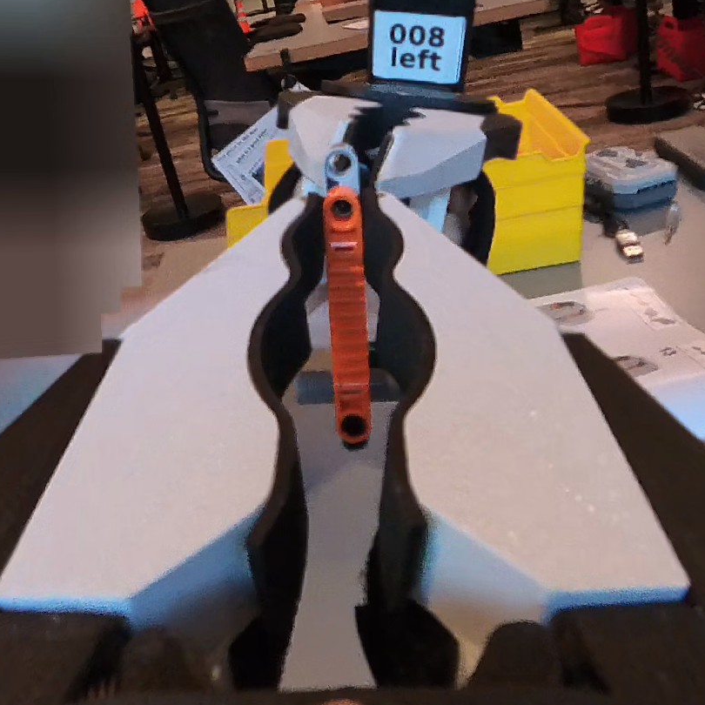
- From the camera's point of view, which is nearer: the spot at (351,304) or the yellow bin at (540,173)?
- The spot at (351,304)
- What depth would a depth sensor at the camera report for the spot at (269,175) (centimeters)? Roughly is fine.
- 72 centimetres
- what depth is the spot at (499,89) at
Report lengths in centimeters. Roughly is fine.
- 416 centimetres
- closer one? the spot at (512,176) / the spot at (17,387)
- The spot at (17,387)
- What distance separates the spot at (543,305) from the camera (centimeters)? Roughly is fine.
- 51 centimetres
